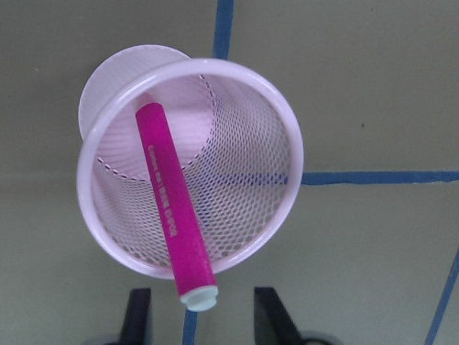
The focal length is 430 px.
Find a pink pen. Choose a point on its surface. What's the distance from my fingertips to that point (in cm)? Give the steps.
Where the fingertips would meet: at (202, 313), depth ≈ 16.0 cm
Pink pen: at (189, 256), depth ≈ 16.9 cm
Ahead = object depth - fingertip depth = 16.9 - 16.0 = 0.9 cm
Right of the fingertips ≈ -0.5 cm
Down from the fingertips ≈ -1.9 cm
Straight-line distance = √(ahead² + right² + down²) = √(0.9² + (-0.5)² + (-1.9)²) = 2.2 cm
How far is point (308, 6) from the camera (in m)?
0.254
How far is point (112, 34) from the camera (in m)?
0.231
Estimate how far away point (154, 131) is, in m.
0.202
